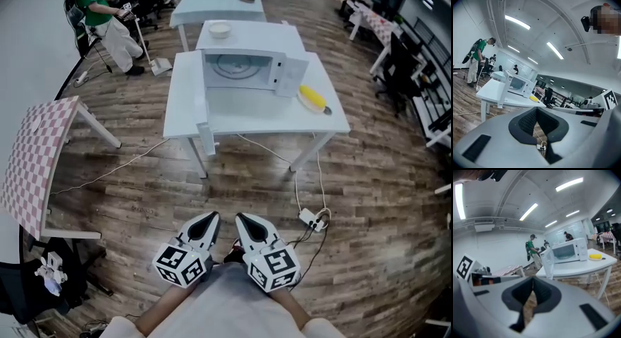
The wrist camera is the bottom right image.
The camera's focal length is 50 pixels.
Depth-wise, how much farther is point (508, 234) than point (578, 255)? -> 2.43 m
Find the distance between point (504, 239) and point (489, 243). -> 0.96 m
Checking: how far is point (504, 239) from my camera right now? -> 2.69 m
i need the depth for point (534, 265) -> 3.17 m
